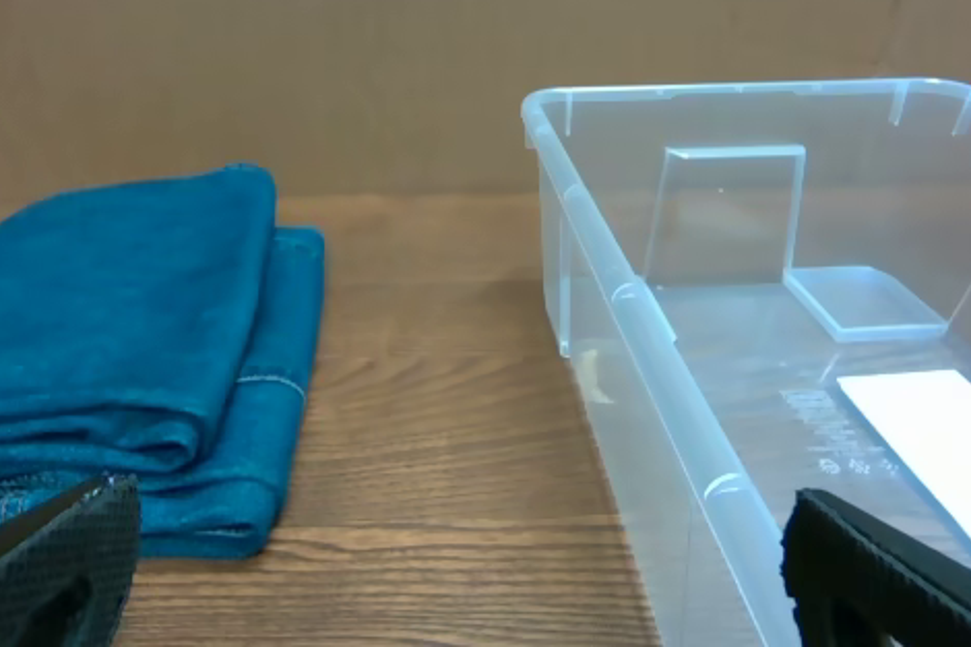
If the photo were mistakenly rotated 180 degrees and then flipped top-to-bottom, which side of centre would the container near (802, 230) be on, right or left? left
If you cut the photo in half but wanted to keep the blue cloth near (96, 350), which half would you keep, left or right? left
